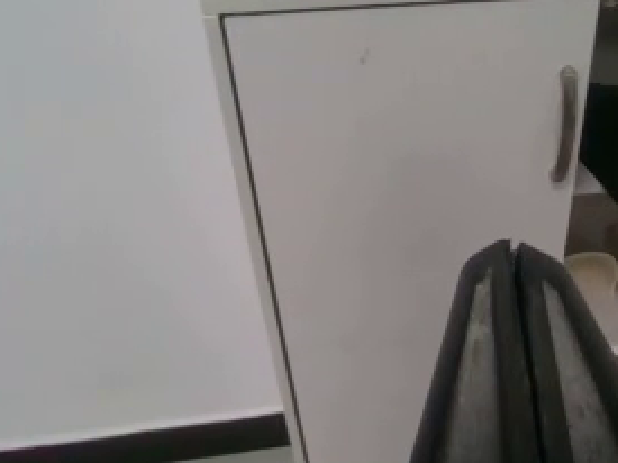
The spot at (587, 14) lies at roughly 46.7 centimeters from the camera.
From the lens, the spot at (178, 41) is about 75.4 centimeters away.
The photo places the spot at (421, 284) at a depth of 59.1 centimeters.
